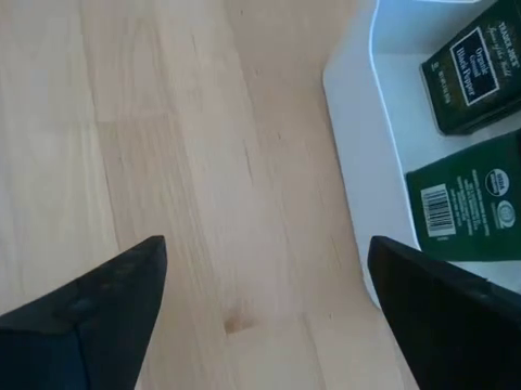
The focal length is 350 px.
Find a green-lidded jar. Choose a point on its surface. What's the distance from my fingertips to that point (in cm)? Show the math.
Where the fingertips would meet: at (272, 255), depth ≈ 10.9 cm
Green-lidded jar: at (497, 196), depth ≈ 15.4 cm
Forward = object depth - fingertip depth = 15.4 - 10.9 = 4.5 cm
Right of the fingertips ≈ 10.4 cm
Down from the fingertips ≈ -1.8 cm
Total distance = √(forward² + right² + down²) = √(4.5² + 10.4² + (-1.8)²) = 11.5 cm
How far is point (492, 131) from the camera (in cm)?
23.6
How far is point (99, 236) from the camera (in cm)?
18.0
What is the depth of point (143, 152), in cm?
19.5
